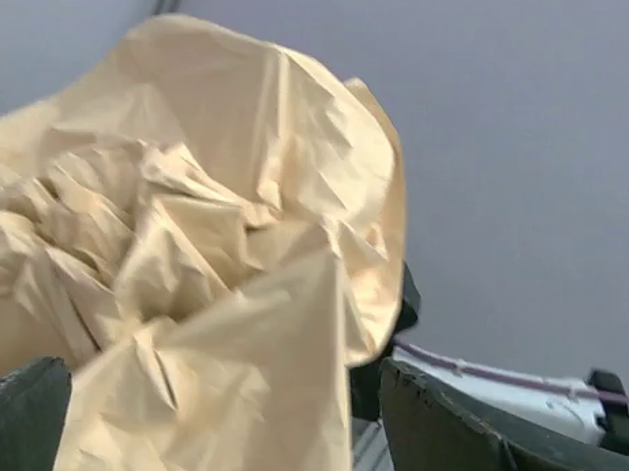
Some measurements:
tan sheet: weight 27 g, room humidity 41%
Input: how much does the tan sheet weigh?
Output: the tan sheet weighs 27 g.
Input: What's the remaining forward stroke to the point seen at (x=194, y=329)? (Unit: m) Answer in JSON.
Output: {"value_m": 0.082}
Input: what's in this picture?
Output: a big piece of crumpled tan paper-like material fills the left side, with dark gripper parts at the bottom edge and a plain greyish background.
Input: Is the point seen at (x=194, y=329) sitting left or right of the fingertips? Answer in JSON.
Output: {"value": "left"}
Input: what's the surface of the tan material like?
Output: crumpled and wrinkled
